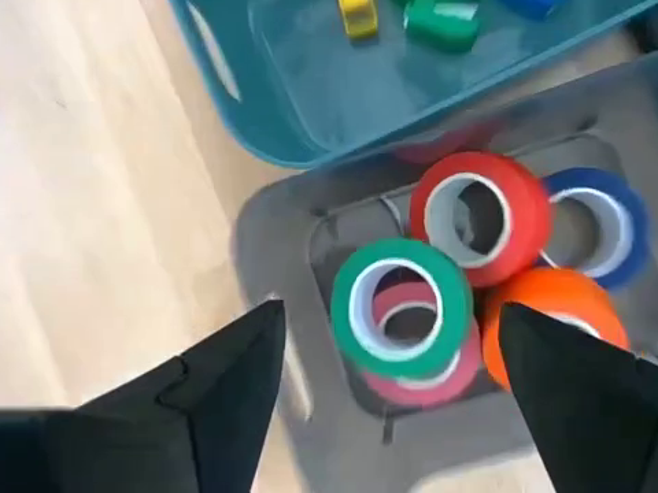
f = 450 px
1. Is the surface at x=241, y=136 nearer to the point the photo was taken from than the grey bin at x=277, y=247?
yes
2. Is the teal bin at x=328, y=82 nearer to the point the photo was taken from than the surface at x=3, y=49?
yes
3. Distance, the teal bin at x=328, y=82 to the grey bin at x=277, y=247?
Estimated: 97 mm.
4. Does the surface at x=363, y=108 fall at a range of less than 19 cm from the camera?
no
